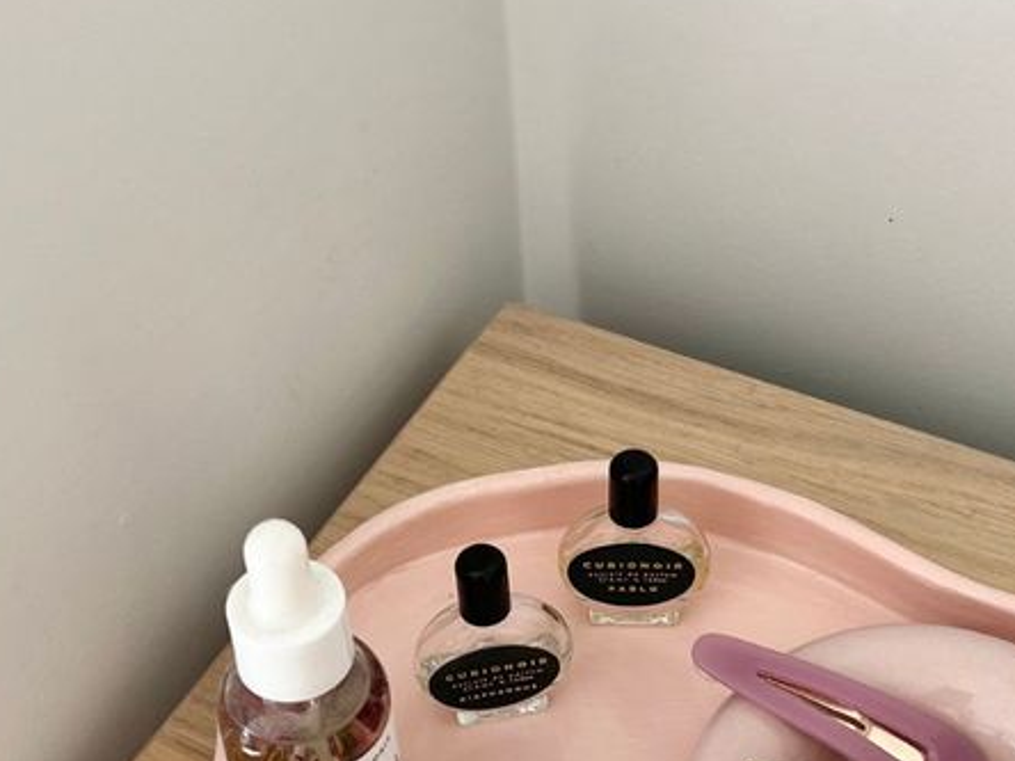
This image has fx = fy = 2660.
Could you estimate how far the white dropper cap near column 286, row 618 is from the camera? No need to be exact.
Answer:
Approximately 18 in
